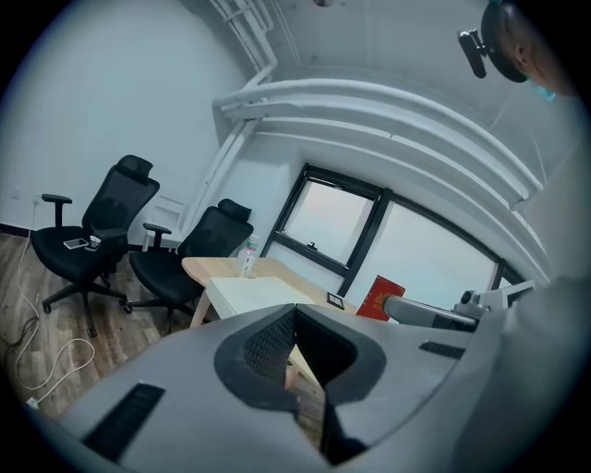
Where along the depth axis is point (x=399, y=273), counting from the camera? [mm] Around 1110 mm.
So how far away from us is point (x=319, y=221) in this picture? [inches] Around 57.7 in.
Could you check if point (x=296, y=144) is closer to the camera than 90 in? Yes.
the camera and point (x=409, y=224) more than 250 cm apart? No.
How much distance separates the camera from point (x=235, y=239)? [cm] Around 116.0 cm.
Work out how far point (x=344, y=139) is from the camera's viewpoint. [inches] Around 44.2 in.
